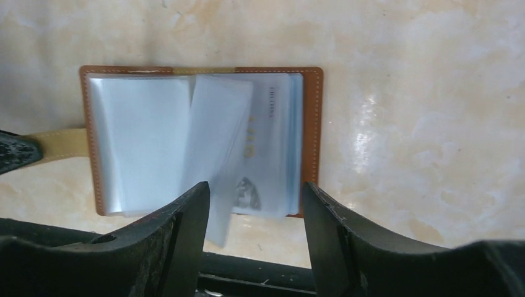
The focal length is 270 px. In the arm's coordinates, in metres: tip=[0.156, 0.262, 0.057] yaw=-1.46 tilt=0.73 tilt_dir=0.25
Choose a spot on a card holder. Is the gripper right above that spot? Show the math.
Card holder: at (312, 72)
Where the gripper would land: (259, 179)
Offset right in the picture ≈ 0.032 m
Offset up in the picture ≈ 0.067 m
Picture right, in the arm's axes = (cos(yaw), sin(yaw)) = (cos(-1.46), sin(-1.46)) = (0.111, -0.994)
Picture up, in the arm's axes = (-sin(yaw), cos(yaw)) = (0.994, 0.111)
Move = offset right × picture right + offset up × picture up = 0.032 × (0.111, -0.994) + 0.067 × (0.994, 0.111) = (0.070, -0.024) m
Goal = tip + move = (0.156, 0.262) + (0.070, -0.024) = (0.226, 0.238) m
Length of the move = √(0.070² + (-0.024)²) = 0.074 m
Lined up (within 0.02 m)? 0.074 ≥ 0.02, so no
